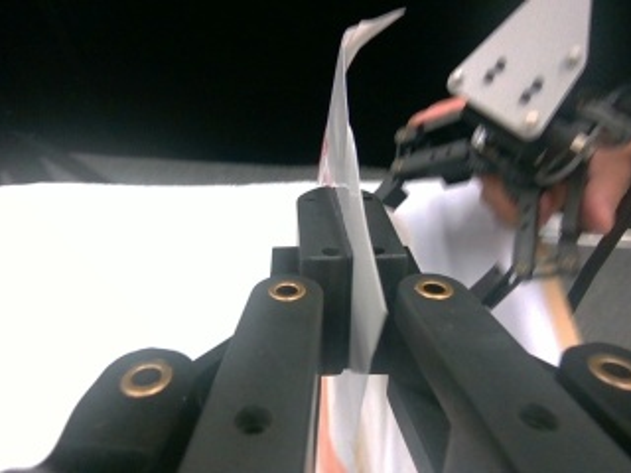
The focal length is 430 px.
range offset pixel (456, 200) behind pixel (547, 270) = 0.138 m
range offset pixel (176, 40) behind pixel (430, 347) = 0.950 m
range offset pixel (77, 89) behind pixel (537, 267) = 0.914 m
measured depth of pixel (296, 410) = 0.053 m
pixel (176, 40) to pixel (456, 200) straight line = 0.904 m
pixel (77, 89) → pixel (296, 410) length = 1.343 m
